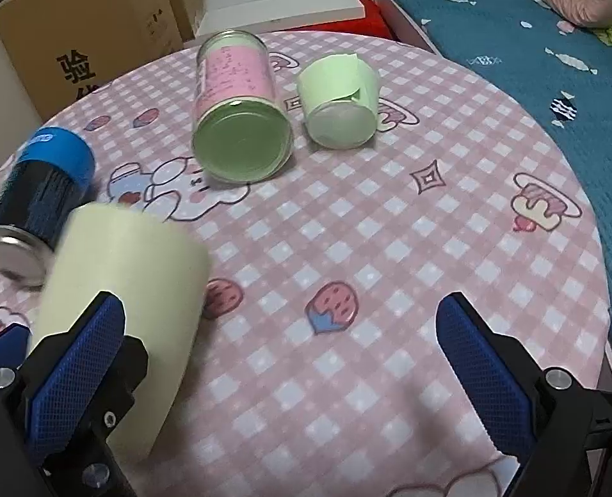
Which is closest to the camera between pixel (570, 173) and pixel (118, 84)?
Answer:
pixel (570, 173)
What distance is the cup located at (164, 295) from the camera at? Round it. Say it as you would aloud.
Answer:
sixteen centimetres
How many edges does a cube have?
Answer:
Twelve edges
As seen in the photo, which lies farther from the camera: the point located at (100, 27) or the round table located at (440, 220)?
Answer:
the point located at (100, 27)
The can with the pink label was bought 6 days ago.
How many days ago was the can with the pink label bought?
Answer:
It was bought 6 days ago.
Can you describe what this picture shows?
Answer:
A gripper with two dark blue-padded fingers is over a pink checked table that holds a few cans and pale cylindrical objects, with a cardboard box behind it.
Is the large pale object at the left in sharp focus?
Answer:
No, it's blurry
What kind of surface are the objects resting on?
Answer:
They are on a rounded tabletop with a pink and white checked pattern and cartoon drawings.
